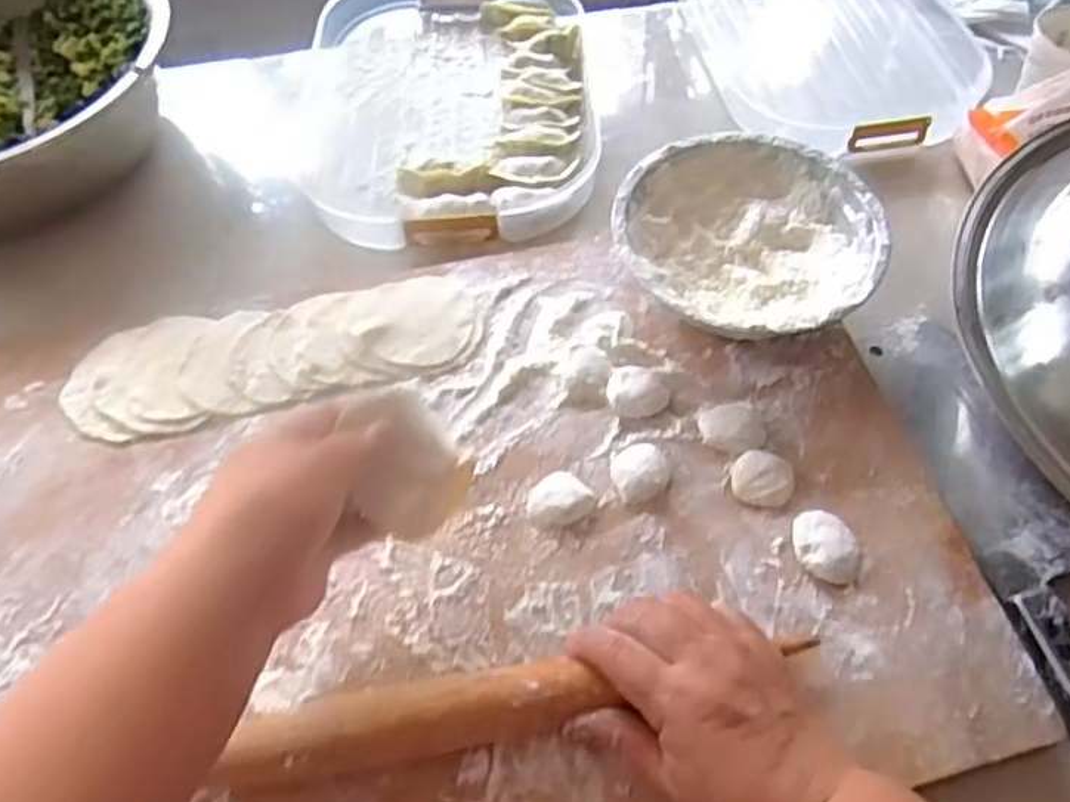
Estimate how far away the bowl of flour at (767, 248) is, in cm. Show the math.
Edge pixels: (611, 236), (890, 236)
True size ≈ 17.7 cm
Size in the image = 890 - 611 = 279 px
Focal length ≈ 850 px
Distance from the camera = focal length * true size / size in the image = 850 * 17.7 / 279 = 53.9 cm
